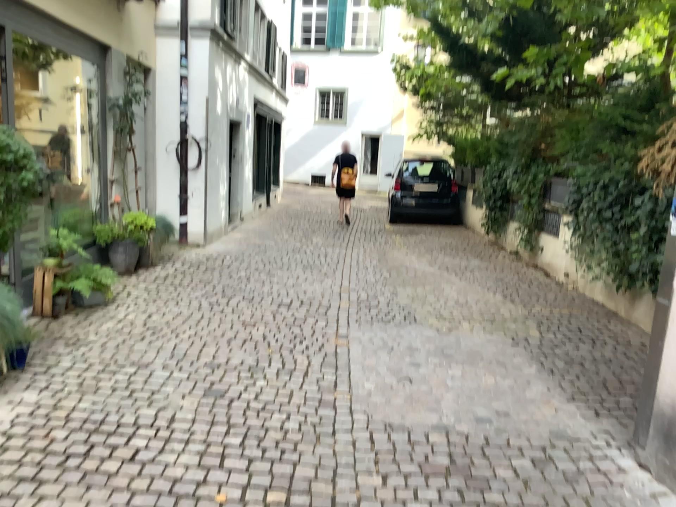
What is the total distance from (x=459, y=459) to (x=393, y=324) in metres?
2.21

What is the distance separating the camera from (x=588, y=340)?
4758 mm

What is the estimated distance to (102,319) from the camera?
445 cm

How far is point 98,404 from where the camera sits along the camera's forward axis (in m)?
3.02

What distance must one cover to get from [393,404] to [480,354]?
1.23 metres

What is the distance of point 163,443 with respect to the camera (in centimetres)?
268

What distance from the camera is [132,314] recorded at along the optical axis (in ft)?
15.2

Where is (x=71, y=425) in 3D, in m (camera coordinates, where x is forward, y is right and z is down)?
(2.78, -1.30, 0.85)

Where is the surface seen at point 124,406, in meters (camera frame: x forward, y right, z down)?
(3.02, -1.12, 0.82)

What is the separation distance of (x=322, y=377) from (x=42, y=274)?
2372mm

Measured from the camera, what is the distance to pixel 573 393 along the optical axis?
3.58m

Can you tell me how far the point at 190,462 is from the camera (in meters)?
2.55

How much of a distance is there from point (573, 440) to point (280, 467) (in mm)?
1551

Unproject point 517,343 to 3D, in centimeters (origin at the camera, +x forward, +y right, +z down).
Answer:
(457, 151, 73)

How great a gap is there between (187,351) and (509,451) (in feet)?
7.30

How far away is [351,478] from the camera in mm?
2523

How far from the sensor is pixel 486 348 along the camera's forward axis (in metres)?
4.39
